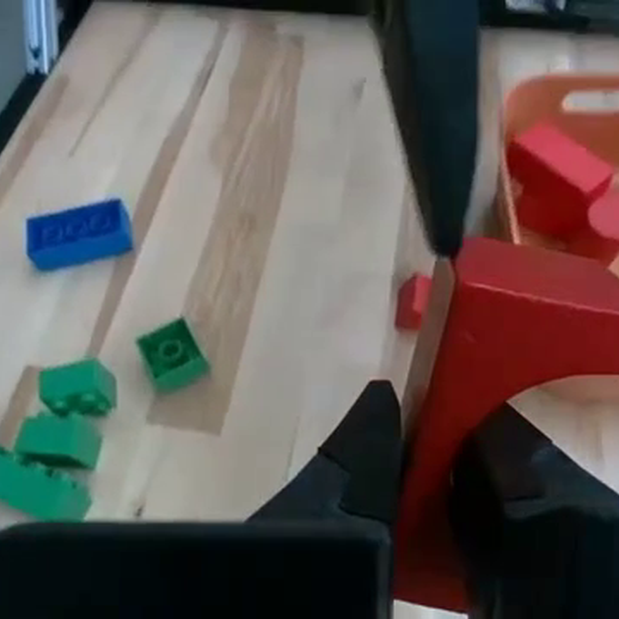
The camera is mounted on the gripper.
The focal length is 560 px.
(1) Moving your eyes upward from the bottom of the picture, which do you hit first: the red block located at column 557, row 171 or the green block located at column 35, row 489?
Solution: the green block
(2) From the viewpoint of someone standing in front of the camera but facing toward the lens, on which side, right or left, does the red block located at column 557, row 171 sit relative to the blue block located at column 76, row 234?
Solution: left
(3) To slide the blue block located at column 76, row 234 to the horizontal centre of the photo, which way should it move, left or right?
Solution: right
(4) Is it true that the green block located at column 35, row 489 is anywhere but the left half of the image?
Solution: no
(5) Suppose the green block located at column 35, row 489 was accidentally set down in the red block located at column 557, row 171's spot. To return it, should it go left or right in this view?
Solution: left
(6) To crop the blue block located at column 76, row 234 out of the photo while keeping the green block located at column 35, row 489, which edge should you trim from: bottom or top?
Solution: top
